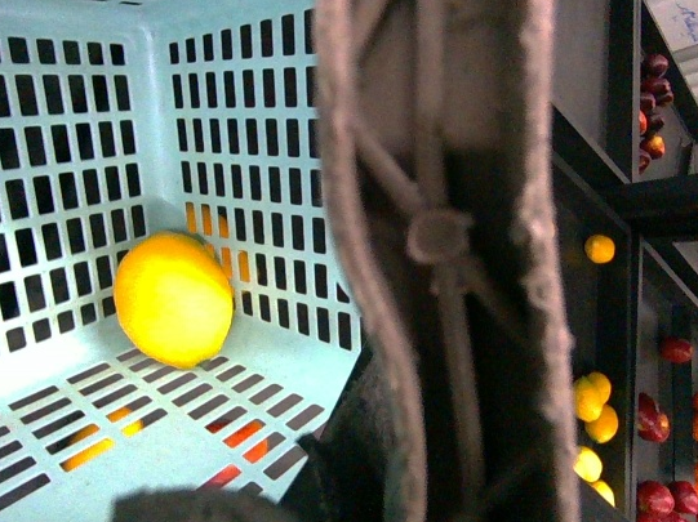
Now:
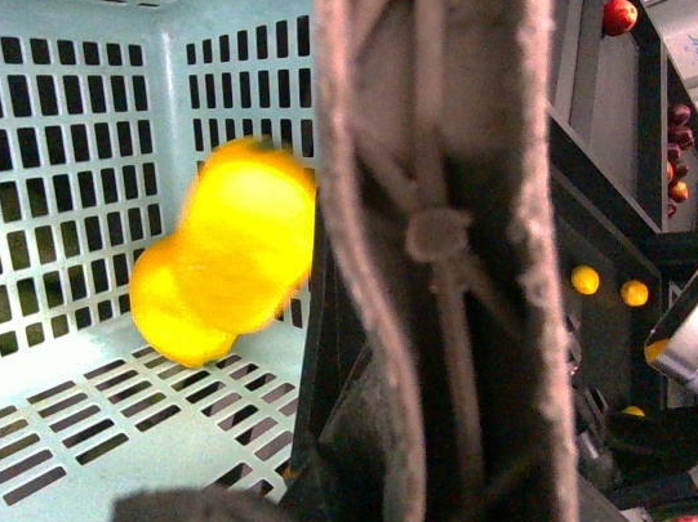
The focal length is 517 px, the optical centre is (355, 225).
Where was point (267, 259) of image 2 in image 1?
moved
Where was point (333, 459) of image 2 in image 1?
on the gripper
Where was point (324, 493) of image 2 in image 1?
on the gripper
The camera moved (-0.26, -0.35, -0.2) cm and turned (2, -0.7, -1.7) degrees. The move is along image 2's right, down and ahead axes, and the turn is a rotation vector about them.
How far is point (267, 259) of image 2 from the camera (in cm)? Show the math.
Match in image 1: it moved, so can't triangulate
Depth by eye ~ 25.3 cm
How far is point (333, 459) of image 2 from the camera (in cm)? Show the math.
Match in image 1: it moves with the camera, so can't triangulate
Depth by eye ~ 6.2 cm
